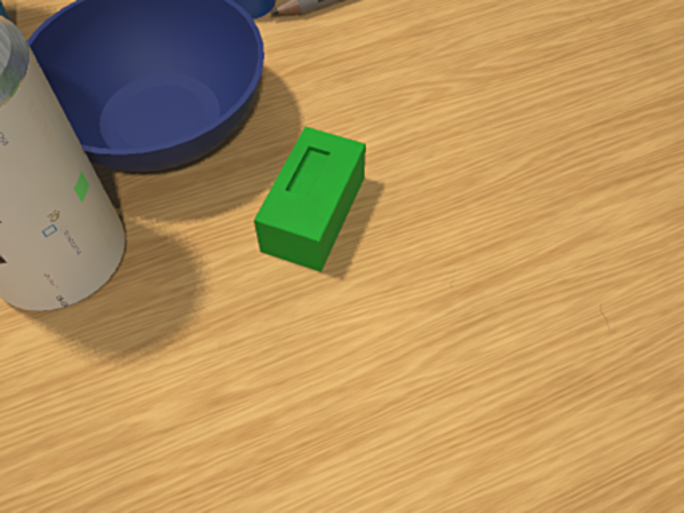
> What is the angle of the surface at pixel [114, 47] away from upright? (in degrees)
36°.
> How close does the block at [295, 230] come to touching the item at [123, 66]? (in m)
0.029 m.
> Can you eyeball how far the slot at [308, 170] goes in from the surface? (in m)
0.003 m.
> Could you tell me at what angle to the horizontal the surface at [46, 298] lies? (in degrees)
90°.
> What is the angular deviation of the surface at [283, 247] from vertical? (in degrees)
0°.
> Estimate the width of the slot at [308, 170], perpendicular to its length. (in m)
0.012 m.
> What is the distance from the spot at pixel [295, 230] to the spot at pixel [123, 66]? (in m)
0.164 m.
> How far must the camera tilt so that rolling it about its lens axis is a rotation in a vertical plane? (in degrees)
59°.
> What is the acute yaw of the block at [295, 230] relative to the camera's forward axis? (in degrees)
21°.
